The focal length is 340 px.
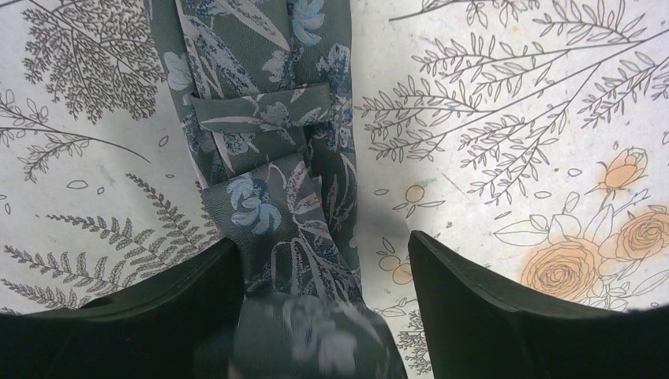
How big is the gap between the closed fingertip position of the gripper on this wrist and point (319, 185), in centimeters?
3.0

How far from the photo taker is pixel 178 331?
3.15 inches

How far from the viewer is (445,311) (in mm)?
103

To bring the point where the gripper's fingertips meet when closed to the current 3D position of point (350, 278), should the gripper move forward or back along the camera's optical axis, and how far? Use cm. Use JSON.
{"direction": "back", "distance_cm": 2.6}

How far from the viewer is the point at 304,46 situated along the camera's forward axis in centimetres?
11.7

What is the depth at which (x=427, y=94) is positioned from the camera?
131 millimetres

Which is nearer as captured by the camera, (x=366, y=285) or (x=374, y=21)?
(x=374, y=21)

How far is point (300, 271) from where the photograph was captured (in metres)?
0.123

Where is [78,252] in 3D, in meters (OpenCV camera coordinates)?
(-0.118, 0.027, 0.154)

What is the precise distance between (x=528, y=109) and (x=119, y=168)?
6.61 inches

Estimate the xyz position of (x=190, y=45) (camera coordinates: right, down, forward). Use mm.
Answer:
(-48, -48, 110)

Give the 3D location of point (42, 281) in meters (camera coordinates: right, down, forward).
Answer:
(-0.140, 0.042, 0.160)

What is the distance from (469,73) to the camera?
0.128 metres

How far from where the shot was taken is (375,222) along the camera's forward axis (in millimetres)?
152

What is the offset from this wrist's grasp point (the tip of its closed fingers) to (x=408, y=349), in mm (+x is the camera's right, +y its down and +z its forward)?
(41, 66, 35)

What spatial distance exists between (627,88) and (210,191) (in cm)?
16.5

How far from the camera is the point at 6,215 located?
146mm

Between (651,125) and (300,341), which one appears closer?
(300,341)

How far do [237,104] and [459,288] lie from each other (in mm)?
89

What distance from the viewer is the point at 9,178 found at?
0.139 m

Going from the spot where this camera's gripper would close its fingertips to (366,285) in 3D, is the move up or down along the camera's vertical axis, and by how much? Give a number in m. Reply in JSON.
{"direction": "down", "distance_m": 0.026}

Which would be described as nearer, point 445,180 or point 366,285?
point 445,180

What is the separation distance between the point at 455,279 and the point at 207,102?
0.096m

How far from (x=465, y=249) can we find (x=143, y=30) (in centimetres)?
16.0

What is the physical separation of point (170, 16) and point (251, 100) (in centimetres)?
3.8
